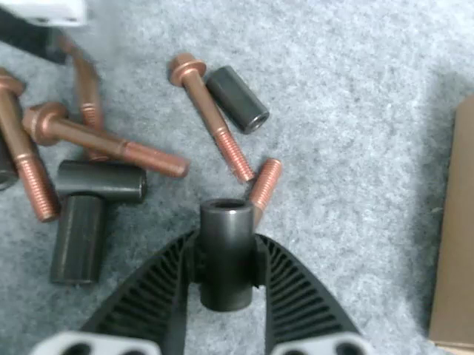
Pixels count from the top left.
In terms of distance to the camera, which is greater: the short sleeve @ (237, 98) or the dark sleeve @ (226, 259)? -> the short sleeve
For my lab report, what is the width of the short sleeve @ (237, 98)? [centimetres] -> 1.8cm
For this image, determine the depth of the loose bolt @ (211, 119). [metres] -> 0.167m
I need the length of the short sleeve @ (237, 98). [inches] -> 1.5in
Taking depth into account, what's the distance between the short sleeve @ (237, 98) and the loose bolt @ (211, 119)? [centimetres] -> 1.7cm
